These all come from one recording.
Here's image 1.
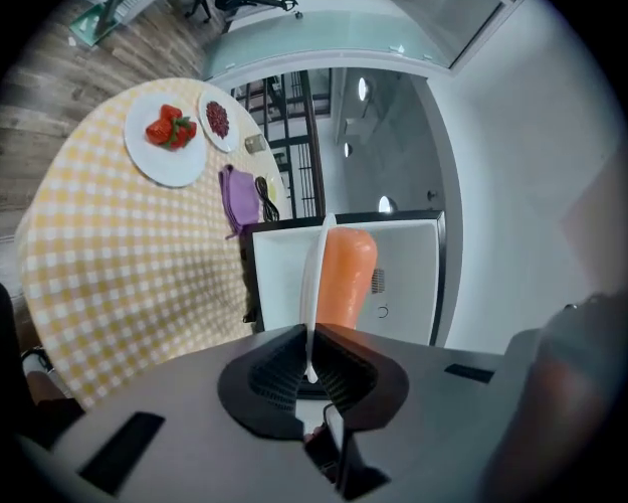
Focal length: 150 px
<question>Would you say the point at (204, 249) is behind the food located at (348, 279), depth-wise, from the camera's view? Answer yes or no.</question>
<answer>Yes</answer>
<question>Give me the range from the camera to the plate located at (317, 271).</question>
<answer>10 cm</answer>
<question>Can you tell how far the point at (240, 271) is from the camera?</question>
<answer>30 cm</answer>
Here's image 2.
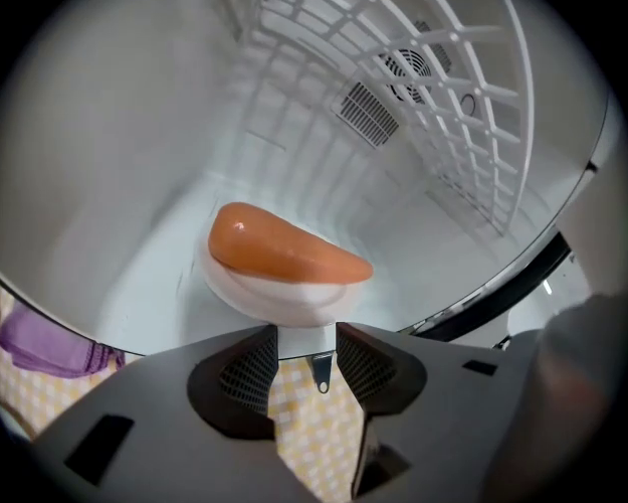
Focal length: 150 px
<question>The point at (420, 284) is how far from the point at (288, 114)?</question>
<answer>31 cm</answer>
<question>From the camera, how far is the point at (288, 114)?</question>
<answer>15 cm</answer>
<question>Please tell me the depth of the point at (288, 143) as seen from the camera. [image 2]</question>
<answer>17 cm</answer>
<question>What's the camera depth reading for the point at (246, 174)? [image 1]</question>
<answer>33 cm</answer>
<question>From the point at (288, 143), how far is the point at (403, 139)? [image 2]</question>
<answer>18 cm</answer>
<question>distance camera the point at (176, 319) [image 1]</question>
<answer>14 cm</answer>
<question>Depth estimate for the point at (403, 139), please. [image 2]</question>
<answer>19 cm</answer>
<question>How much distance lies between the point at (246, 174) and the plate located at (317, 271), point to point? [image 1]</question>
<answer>35 cm</answer>
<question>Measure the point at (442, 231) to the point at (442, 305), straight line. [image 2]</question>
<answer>11 cm</answer>
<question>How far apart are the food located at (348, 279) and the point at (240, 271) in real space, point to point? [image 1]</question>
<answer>27 cm</answer>
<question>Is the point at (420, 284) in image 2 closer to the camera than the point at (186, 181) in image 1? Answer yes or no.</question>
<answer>No</answer>
